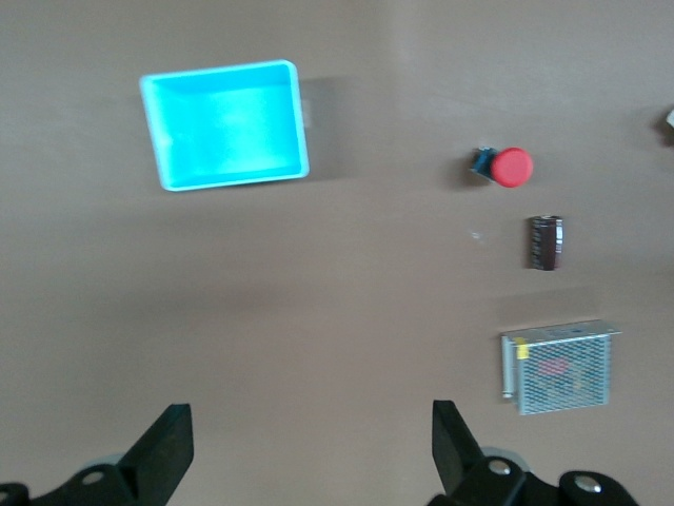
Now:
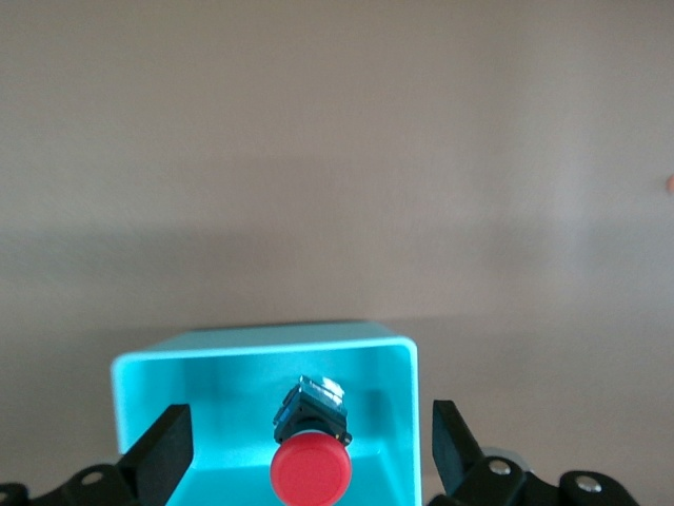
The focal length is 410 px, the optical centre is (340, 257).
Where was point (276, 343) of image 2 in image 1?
[223, 72]
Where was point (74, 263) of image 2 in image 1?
[115, 54]
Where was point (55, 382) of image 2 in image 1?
[116, 127]
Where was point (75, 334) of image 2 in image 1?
[122, 98]
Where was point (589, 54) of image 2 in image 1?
out of view
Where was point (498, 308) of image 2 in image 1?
[368, 67]
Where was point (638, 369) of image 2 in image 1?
[463, 105]
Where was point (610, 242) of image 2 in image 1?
[440, 18]
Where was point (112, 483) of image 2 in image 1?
on the gripper
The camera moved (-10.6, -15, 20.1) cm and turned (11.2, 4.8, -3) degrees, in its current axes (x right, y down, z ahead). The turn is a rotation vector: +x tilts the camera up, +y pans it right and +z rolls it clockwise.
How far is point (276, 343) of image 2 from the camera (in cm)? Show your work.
Same point in image 1: (223, 72)
Lens distortion: small
Without the rotation = (223, 72) rotated by (-11.2, -4.8, 3) degrees = (202, 152)
Parallax in y = 152 - 343 = -191 px
Pixels from centre = 152 - 257 = -105 px
Depth = (focal length * move down - pixels from centre * move ahead) / parallax = (410 * (-15) - (-105) * 20.1) / (-191) = (-6150 - (-2110.5)) / (-191) = -4039.5 / (-191) = 21.1 cm
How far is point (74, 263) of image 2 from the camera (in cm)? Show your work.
Same point in image 1: (115, 54)
Lens distortion: small
Without the rotation = (115, 54) rotated by (-11.2, -4.8, 3) degrees = (97, 127)
Parallax in y = 127 - 263 = -136 px
Pixels from centre = 127 - 257 = -130 px
Depth = (focal length * move down - pixels from centre * move ahead) / parallax = (410 * (-15) - (-130) * 20.1) / (-136) = (-6150 - (-2613)) / (-136) = -3537 / (-136) = 26.0 cm
